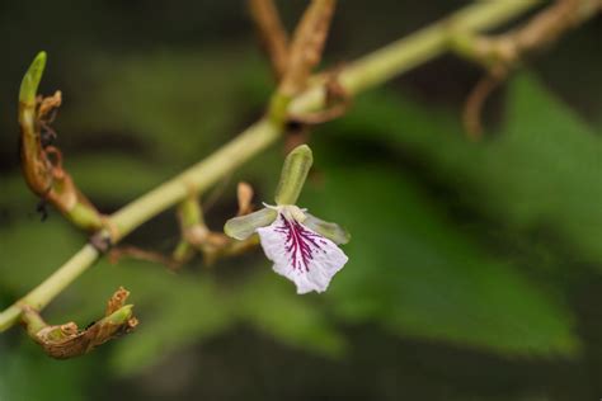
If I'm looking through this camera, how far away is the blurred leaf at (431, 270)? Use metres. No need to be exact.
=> 0.41 metres.
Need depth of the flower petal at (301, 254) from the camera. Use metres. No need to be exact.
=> 0.27 metres.
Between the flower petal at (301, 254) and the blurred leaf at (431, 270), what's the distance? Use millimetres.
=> 137 millimetres.
